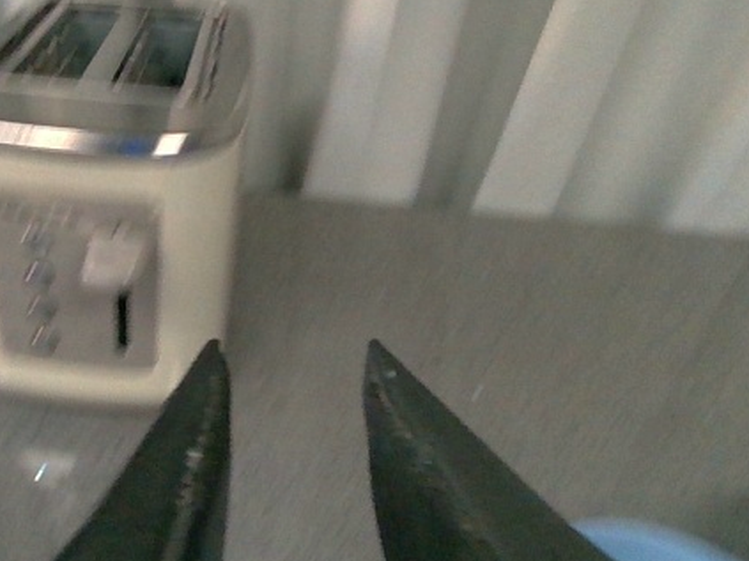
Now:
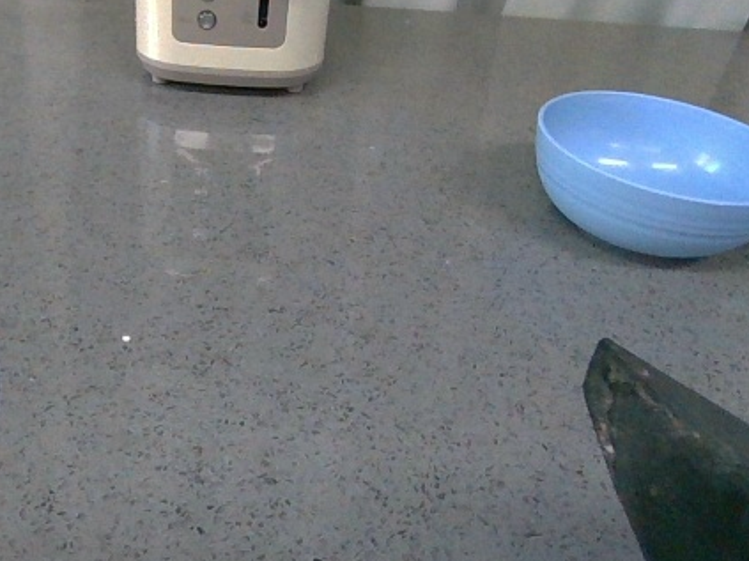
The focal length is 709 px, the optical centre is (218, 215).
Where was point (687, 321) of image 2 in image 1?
out of view
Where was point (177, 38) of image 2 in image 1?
[5, 356]
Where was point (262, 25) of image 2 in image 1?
[123, 349]
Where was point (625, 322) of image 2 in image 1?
out of view
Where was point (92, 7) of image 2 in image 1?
out of view
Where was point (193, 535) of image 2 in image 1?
out of view
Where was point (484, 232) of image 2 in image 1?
out of view
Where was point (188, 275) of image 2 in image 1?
out of view
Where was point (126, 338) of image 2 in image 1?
out of view
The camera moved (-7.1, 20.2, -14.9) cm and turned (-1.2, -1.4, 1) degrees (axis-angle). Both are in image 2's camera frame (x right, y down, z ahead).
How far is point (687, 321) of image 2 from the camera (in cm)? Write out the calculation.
Match in image 1: out of view, so can't triangulate
Depth by eye ≈ 34.2 cm
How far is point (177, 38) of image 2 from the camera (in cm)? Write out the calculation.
Match in image 1: (5, 356)
Lens distortion: small
With the camera's turn undone = (5, 356) rotated by (1.2, 1.4, -1) degrees = (27, 343)
Parallax in y = 343 − 38 = 305 px
Pixels from centre = 343 − 215 = 128 px
Depth = (focal length × move down − pixels from centre × move ahead) / parallax = (709 × 20.2 − 128 × (-14.9)) / 305 = (14321.8 − (-1907.2)) / 305 = 16229 / 305 = 53.2 cm
